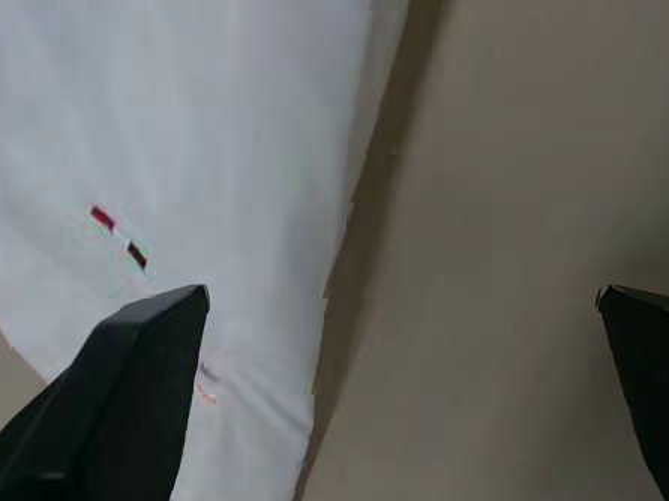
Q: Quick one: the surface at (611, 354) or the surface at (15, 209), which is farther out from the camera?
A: the surface at (15, 209)
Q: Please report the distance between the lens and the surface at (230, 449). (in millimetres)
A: 153 millimeters
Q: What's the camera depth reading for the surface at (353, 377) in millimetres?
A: 135 millimeters
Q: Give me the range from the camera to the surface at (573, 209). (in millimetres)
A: 111 millimeters
